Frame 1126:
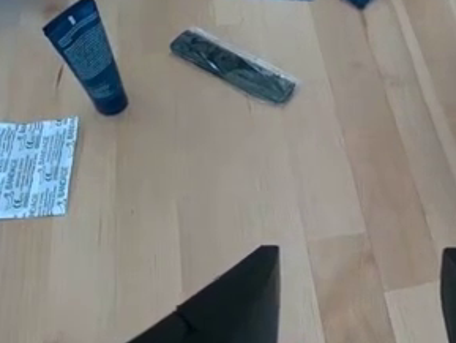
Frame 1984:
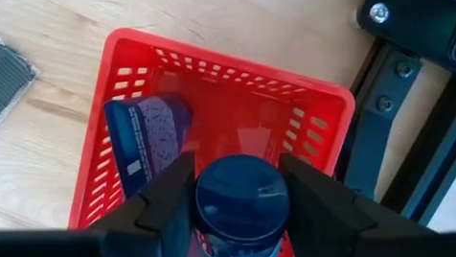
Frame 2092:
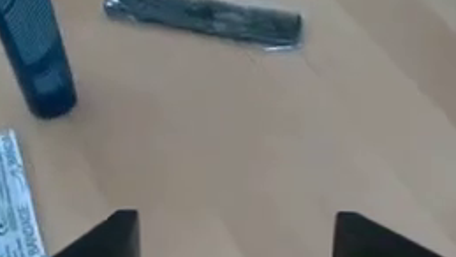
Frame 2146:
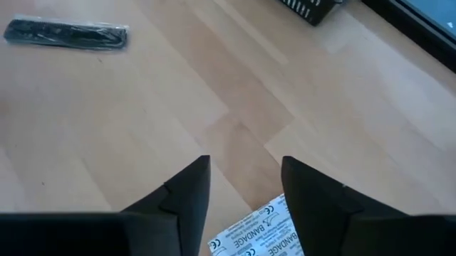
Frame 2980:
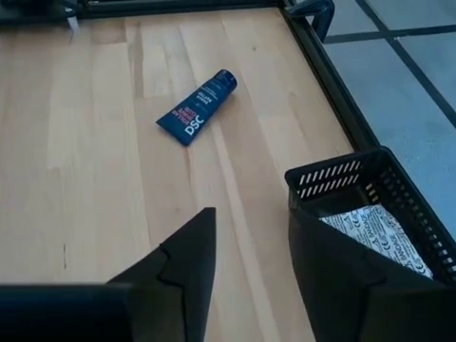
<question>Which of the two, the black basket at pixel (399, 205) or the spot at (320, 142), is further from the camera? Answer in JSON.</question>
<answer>{"estimate": "spot at (320, 142)"}</answer>
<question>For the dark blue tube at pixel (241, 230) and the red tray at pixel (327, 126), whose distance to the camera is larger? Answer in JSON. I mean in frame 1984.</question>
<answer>{"estimate": "red tray"}</answer>
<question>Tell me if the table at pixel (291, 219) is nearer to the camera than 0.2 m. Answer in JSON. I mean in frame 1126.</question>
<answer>{"estimate": false}</answer>
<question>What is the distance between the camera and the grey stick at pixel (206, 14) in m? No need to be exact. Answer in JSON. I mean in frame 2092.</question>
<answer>{"estimate_m": 0.37}</answer>
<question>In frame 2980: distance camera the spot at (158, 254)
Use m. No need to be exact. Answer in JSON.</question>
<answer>{"estimate_m": 0.07}</answer>
